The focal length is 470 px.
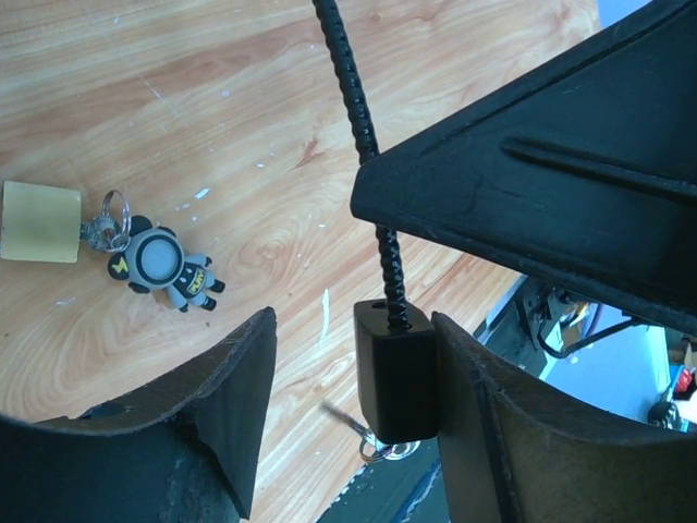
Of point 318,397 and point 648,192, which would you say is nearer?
point 648,192

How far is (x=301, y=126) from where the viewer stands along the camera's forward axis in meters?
0.278

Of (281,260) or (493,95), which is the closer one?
(493,95)

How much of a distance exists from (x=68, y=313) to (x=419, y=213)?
0.552 ft

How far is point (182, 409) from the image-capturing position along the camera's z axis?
7.5 centimetres

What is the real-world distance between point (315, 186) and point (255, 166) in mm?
43

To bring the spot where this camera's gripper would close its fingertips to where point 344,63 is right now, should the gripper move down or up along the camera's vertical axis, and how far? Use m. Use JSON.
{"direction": "up", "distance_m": 0.066}

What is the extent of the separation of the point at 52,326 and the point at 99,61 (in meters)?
0.115

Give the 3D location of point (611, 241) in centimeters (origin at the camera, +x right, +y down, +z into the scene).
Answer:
(5.3, -0.4, 9.3)

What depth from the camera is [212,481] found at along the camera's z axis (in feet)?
0.280

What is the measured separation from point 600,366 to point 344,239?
48.6 cm

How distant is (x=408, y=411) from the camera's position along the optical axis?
11.9 cm

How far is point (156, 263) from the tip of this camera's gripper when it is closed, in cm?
10.2

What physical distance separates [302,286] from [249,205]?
58mm

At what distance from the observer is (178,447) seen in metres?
0.068

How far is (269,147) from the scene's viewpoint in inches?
10.41

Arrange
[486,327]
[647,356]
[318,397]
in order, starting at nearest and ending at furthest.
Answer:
[318,397], [486,327], [647,356]

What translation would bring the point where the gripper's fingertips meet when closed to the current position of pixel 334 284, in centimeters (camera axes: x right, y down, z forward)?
(-1.0, -0.4, 15.1)

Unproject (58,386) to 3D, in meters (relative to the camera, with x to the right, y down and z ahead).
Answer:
(-0.122, 0.053, 0.198)

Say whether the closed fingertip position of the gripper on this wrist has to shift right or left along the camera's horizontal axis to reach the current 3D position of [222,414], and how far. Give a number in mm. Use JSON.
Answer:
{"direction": "left", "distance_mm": 25}

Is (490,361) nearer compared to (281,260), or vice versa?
(490,361)

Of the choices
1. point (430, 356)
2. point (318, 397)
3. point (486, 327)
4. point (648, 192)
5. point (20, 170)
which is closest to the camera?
point (648, 192)

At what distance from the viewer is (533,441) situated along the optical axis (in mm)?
65

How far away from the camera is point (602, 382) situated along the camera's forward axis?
2.060 ft

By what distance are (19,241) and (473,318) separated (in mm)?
334

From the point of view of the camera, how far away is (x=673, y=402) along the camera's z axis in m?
0.808

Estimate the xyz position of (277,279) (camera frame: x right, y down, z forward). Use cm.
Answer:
(-4.1, 1.0, 27.0)
